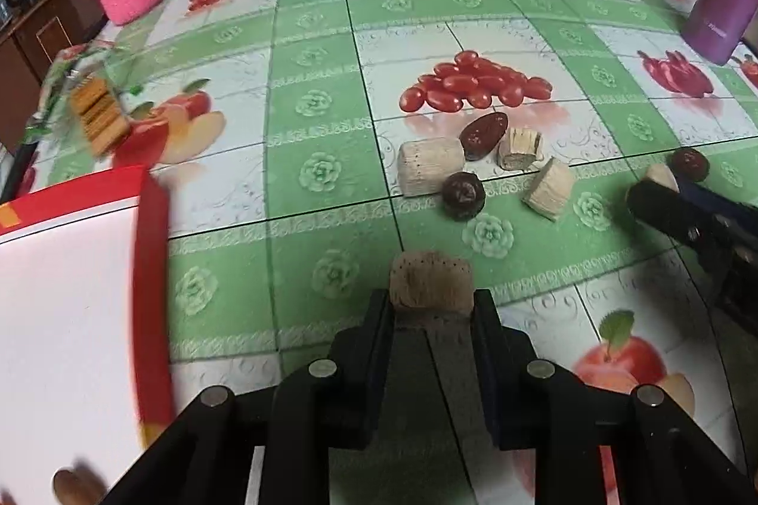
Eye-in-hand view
Q1. Tell me the width of the dark round fruit seen at (464, 194) in the real world. (Unit: centimeters)
A1. 1.8 cm

Q2. Need the farther of the tablecloth seen at (315, 27) and the long date seen at (483, 134) from the camera.
A. the long date
B. the tablecloth
A2. B

Q3. What's the z-distance of the dark round fruit seen at (464, 194) from the camera?
A. 23.6 cm
B. 64.4 cm
C. 14.3 cm
D. 39.0 cm
A3. C

